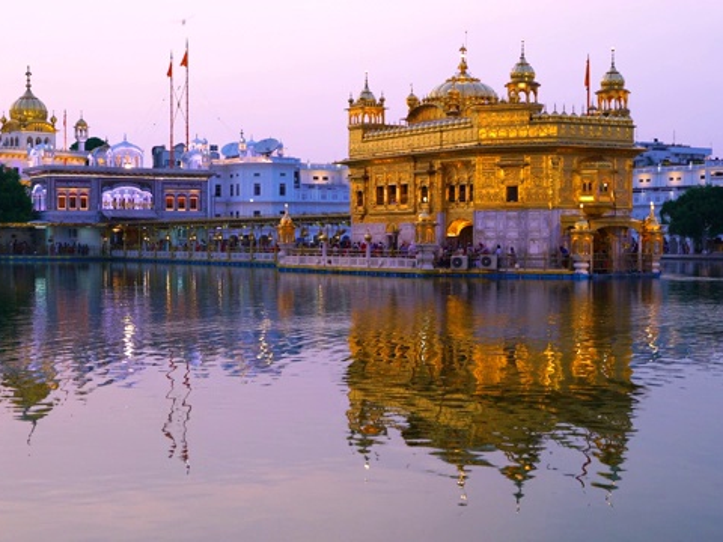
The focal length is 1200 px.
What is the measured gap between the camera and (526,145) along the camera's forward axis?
55388 millimetres

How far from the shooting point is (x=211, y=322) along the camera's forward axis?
2785cm

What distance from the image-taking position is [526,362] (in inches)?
776

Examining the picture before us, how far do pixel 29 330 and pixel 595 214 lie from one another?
117 ft

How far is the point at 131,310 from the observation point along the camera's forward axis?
3206cm

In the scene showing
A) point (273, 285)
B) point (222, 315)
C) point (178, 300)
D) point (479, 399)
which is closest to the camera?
point (479, 399)

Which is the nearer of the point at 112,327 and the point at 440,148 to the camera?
the point at 112,327

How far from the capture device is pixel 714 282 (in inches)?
2023

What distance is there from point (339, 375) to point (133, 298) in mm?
21358

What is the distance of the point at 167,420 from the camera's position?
14.1 metres

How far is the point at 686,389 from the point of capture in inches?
660

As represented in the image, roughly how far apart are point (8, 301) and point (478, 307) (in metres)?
14.4

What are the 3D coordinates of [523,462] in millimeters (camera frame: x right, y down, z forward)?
(1588, 1884, 11783)

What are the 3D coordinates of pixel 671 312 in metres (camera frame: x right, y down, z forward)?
(8.05, 1.08, 31.34)

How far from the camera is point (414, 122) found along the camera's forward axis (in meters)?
66.0

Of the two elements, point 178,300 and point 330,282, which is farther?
point 330,282

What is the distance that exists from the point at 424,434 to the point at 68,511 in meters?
4.48

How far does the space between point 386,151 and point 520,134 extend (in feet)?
34.4

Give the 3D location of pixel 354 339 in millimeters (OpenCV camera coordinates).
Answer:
(-133, 1344, 23458)

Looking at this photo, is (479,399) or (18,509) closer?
(18,509)

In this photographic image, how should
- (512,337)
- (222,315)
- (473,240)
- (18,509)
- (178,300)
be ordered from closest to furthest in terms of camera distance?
(18,509) → (512,337) → (222,315) → (178,300) → (473,240)

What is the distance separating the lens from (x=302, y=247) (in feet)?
226

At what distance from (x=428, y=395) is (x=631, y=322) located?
1290cm
